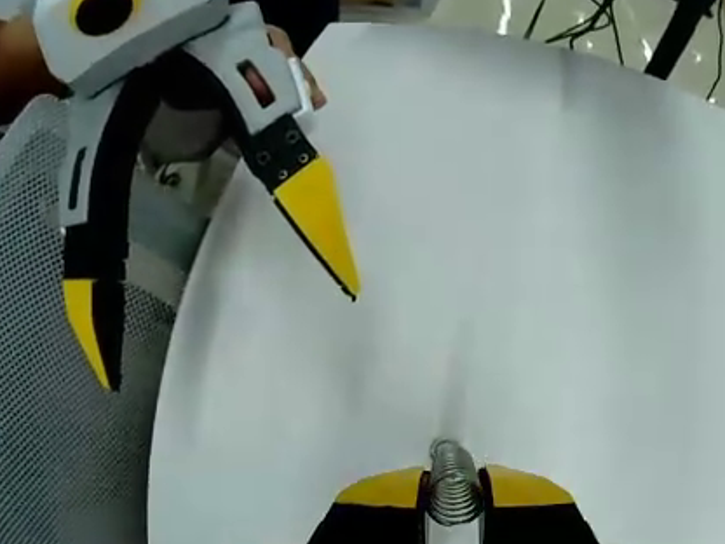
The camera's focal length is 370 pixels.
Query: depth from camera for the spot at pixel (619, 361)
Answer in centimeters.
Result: 17.4 centimeters
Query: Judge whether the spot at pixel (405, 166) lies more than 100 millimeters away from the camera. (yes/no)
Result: Yes
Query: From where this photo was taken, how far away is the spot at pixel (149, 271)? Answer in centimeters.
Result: 23.0 centimeters
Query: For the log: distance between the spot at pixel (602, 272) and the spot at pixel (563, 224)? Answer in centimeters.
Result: 4.1 centimeters
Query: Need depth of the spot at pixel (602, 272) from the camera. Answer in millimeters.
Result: 198 millimeters
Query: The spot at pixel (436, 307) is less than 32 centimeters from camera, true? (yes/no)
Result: Yes
